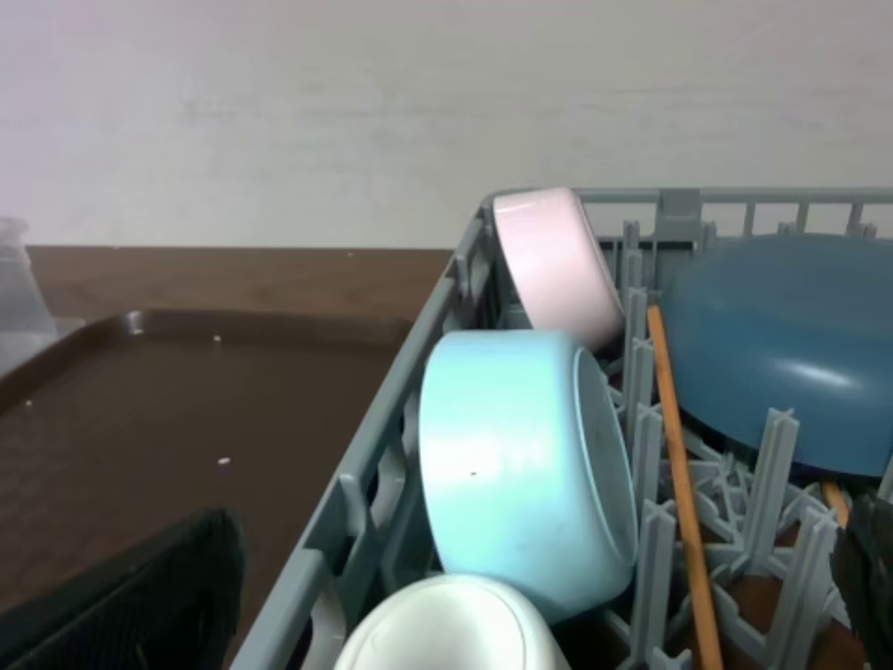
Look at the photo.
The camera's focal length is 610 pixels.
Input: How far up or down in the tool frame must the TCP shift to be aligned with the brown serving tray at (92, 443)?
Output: 5.9 inches down
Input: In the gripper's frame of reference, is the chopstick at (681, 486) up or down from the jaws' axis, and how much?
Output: 4.0 inches down
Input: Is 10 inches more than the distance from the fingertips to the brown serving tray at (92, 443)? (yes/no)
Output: no
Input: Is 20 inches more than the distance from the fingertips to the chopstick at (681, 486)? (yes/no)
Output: yes
